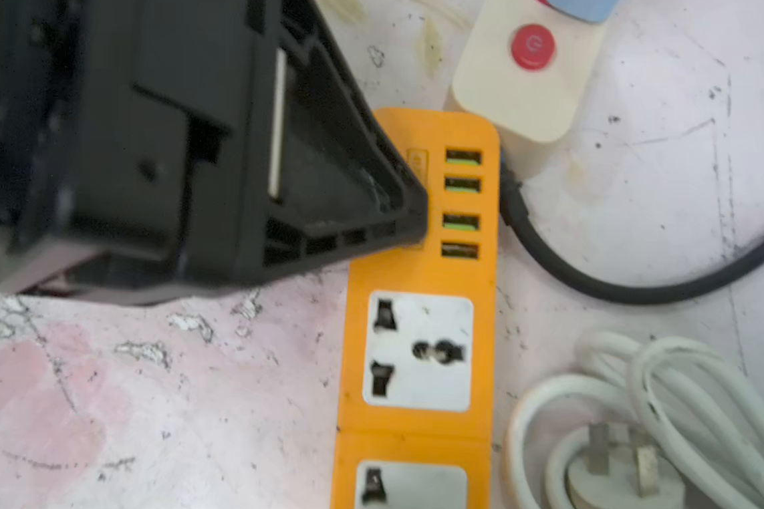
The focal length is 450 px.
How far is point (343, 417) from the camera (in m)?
0.139
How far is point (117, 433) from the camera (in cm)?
16.4
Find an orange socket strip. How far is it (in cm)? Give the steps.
Position in the image: (450, 146)
Edge pixels: (413, 463), (438, 111)
Span in the image = √((438 − 413)² + (463 − 111)²) = 353 px
Real span ≈ 10.9 cm
Distance = focal length × real span / span in the image = 450 × 10.9 / 353 = 13.9 cm
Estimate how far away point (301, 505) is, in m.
0.163
